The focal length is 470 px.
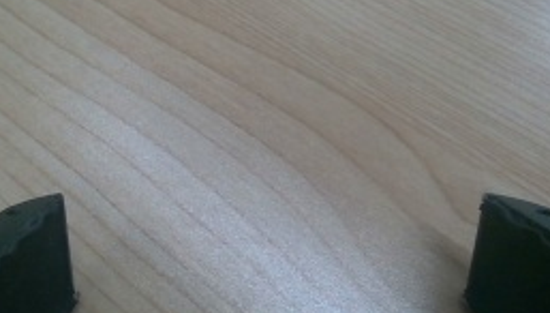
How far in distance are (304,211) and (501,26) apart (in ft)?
0.277

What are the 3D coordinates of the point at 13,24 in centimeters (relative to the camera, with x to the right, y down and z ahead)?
(-7.8, -4.0, 13.5)

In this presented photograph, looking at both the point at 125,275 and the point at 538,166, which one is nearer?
the point at 125,275

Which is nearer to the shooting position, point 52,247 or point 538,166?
point 52,247

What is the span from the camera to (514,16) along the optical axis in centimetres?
14.8

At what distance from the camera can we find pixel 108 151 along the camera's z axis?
116 mm

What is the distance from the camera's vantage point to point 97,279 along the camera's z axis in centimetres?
10.0

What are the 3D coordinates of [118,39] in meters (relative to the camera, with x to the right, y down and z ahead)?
(-0.046, -0.034, 0.134)

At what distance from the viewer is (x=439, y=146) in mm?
123

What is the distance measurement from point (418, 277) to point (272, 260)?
3.3cm

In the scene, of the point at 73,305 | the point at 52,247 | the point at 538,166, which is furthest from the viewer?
the point at 538,166

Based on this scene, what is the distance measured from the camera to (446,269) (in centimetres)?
10.7

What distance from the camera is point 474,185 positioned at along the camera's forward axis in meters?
0.118

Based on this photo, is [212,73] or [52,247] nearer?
[52,247]

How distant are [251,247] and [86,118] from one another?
0.183ft

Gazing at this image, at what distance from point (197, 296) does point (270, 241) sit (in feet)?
0.069

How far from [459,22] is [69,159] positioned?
117mm

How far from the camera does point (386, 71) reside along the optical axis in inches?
5.28

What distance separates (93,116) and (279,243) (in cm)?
5.9

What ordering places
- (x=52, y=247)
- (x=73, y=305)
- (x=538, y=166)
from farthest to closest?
(x=538, y=166)
(x=73, y=305)
(x=52, y=247)

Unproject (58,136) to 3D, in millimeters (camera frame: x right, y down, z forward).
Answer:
(-56, -5, 117)

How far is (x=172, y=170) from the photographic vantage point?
0.375 feet

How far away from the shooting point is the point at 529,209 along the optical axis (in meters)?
0.083
